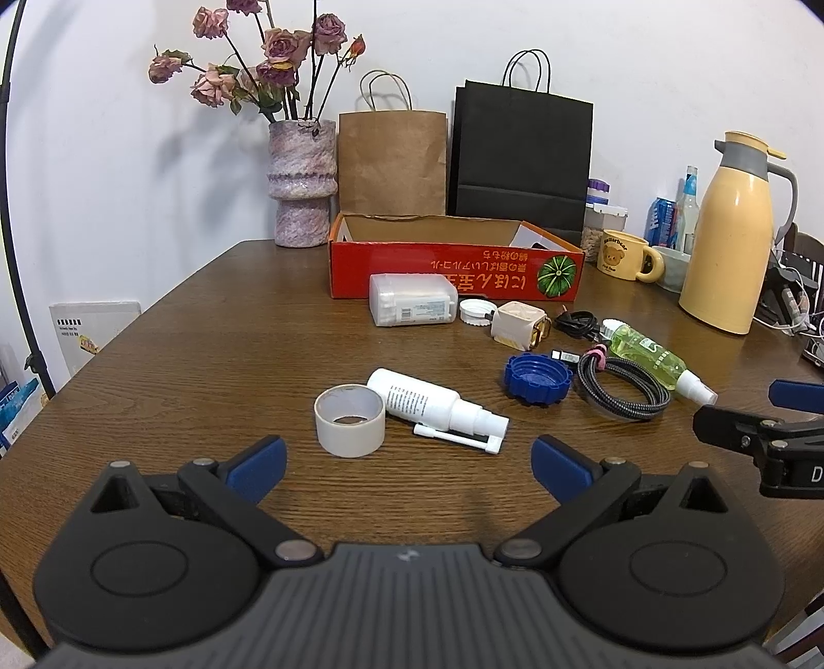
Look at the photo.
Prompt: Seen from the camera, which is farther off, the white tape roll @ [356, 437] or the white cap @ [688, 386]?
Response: white cap

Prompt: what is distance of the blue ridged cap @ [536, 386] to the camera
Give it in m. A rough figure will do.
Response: 0.27

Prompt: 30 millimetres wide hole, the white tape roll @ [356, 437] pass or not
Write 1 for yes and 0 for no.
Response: 0

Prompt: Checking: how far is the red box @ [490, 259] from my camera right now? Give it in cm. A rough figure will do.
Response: 45

